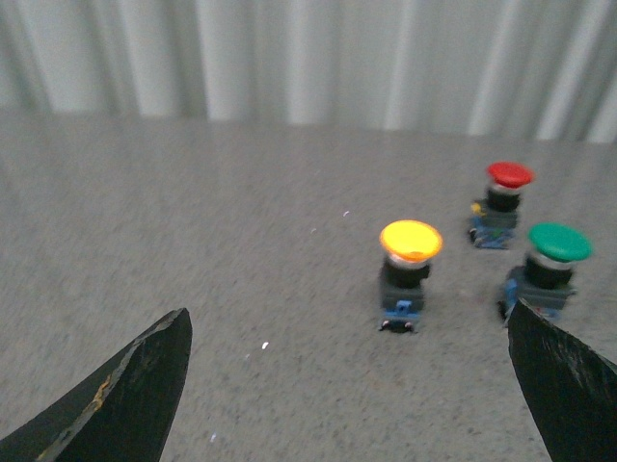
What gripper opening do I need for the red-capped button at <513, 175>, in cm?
Approx. 3.5 cm.

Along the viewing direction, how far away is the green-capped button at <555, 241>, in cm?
Approx. 24.8 cm.

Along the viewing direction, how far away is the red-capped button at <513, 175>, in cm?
Approx. 32.3 cm.

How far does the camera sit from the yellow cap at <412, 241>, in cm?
Approx. 24.5 cm.

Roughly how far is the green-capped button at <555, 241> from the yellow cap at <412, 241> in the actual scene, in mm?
Approx. 95 mm.

